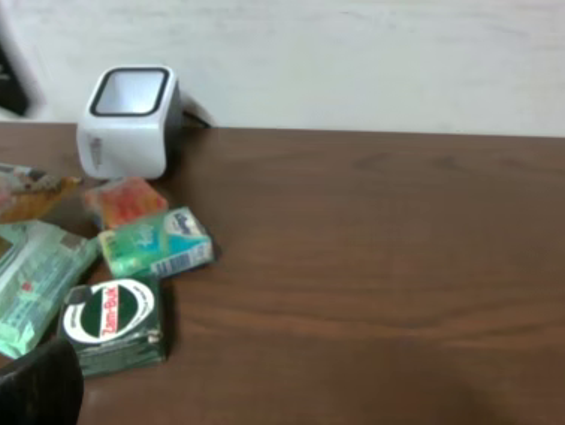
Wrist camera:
Which direction, left or right, aligns the end effector with the green packet at column 0, row 303? Reply in plain English.
The green packet at column 0, row 303? left.
please estimate depth for the green packet at column 0, row 303
Reply in plain English.
The depth is 11.8 inches.
